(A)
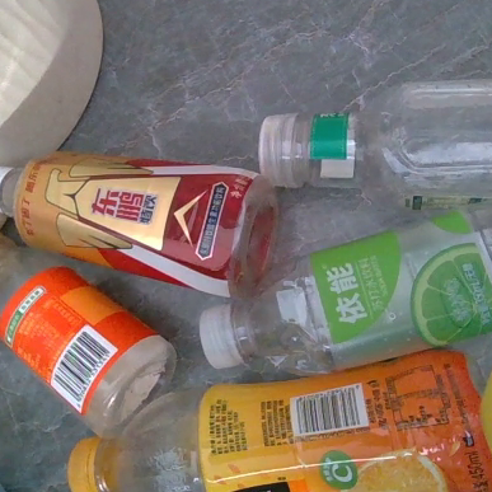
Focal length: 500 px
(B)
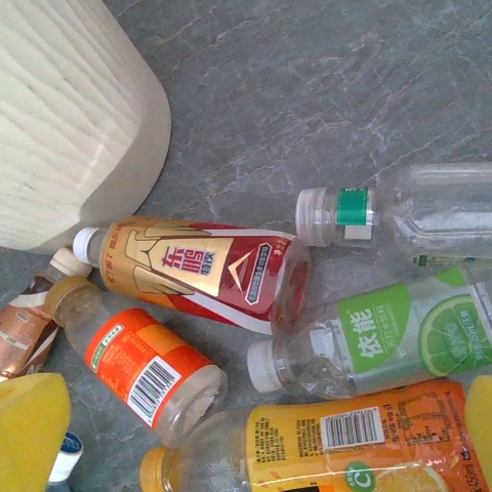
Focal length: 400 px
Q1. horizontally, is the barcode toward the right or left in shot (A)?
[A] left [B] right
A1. B

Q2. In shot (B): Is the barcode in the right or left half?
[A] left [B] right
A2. A

